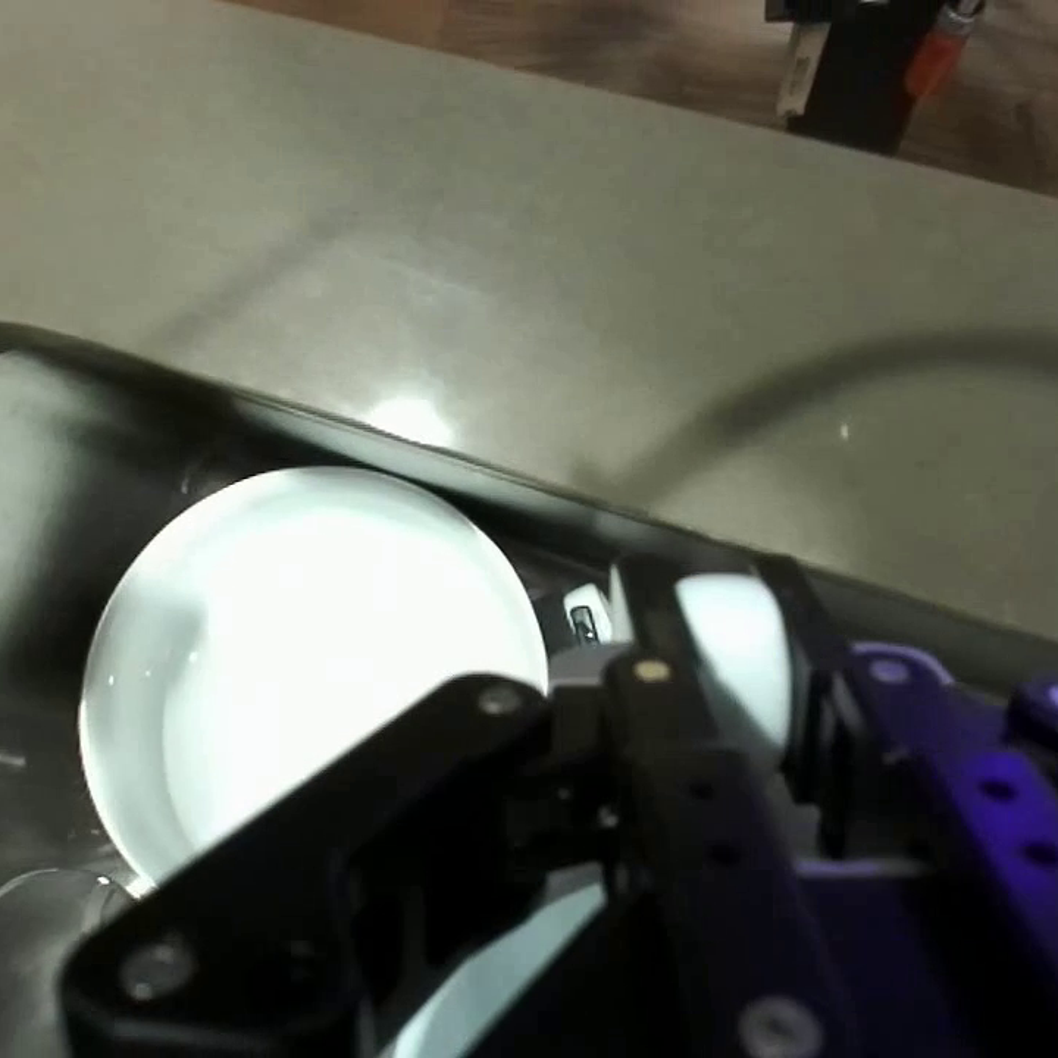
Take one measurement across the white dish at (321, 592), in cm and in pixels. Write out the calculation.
Physical span ≈ 15.5 cm
Edges: (81, 742), (485, 535)
Apparent span = √((485 − 81)² + (742 − 535)²) = 454 px
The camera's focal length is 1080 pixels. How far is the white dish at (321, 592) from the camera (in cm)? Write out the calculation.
Distance from the camera = focal length × physical span ÷ apparent span = 1080 × 15.5 ÷ 454 = 36.9 cm
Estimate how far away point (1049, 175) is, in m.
1.110
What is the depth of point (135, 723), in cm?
37.1
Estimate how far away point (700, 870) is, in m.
0.087
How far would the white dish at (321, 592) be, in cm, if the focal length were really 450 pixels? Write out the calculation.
Distance from the camera = focal length × physical span ÷ apparent span = 450 × 15.5 ÷ 454 = 15.4 cm
